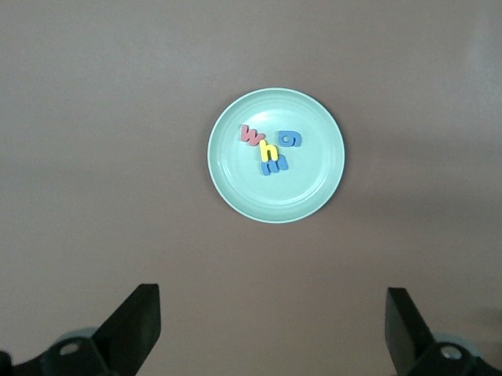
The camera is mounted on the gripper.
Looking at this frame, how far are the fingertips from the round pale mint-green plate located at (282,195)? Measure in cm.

About 42.4 centimetres.

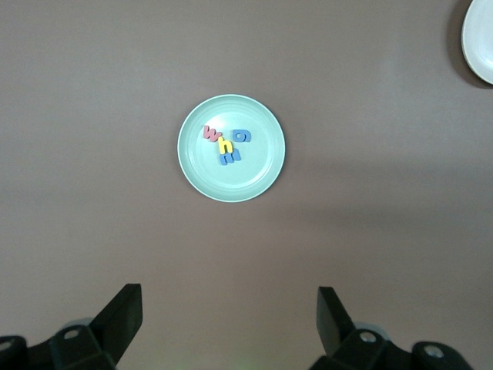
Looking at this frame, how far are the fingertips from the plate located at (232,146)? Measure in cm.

About 43.0 centimetres.

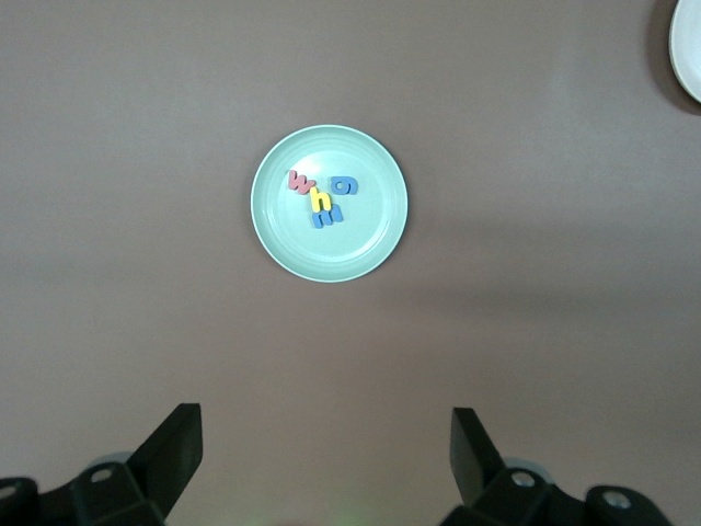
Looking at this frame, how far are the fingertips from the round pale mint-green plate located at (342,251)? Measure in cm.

About 41.5 centimetres.

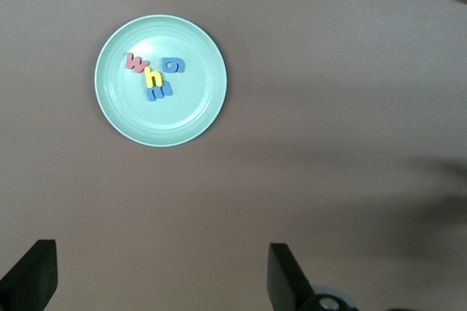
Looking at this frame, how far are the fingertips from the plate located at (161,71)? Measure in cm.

About 42.1 centimetres.

